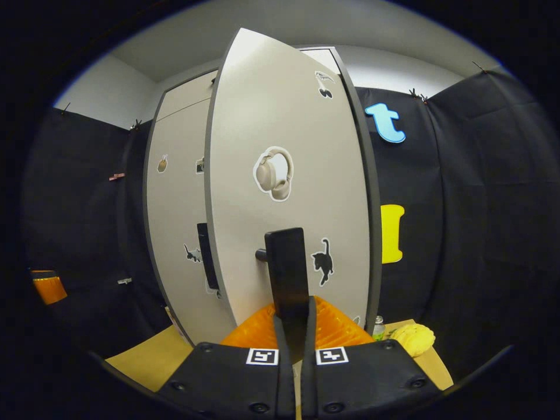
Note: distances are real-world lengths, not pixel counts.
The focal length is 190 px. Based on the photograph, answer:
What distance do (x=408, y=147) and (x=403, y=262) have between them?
451 mm

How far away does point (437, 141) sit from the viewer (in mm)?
483

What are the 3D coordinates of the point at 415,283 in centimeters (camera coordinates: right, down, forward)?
(49.7, 31.0, 51.3)

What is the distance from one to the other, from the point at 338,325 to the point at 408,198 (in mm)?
566

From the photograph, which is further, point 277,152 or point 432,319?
point 432,319

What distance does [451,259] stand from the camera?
49.6 centimetres

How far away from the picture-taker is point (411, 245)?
0.505 m

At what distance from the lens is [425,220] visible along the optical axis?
19.71 inches

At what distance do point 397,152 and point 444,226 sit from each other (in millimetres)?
370

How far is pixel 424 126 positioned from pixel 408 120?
80 millimetres

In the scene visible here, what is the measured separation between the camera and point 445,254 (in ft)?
1.648

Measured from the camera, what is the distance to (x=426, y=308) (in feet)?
1.733

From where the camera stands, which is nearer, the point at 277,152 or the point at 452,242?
the point at 277,152

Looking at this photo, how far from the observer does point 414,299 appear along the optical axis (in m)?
0.518

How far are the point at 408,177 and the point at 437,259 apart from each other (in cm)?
39.3

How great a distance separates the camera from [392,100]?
50.1cm

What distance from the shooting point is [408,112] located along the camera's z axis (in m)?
0.497

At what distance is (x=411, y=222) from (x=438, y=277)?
1.163 ft

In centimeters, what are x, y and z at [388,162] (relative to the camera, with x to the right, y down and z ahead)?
(33.3, -17.1, 49.2)

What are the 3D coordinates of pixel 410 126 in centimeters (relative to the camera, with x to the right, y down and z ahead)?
(46.8, -35.6, 49.5)
